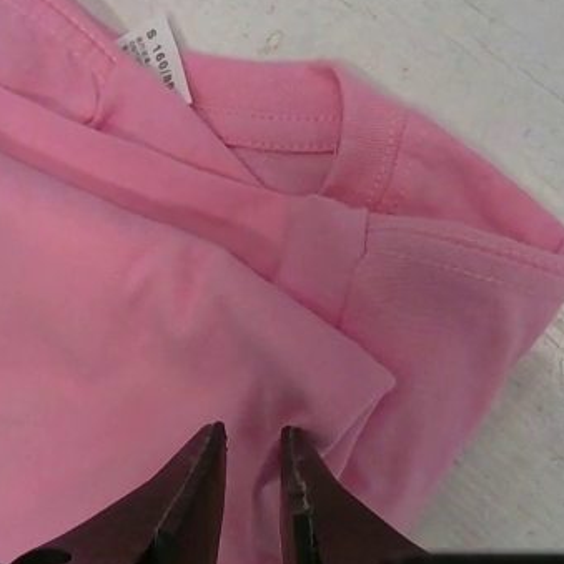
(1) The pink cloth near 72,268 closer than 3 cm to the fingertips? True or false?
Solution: False.
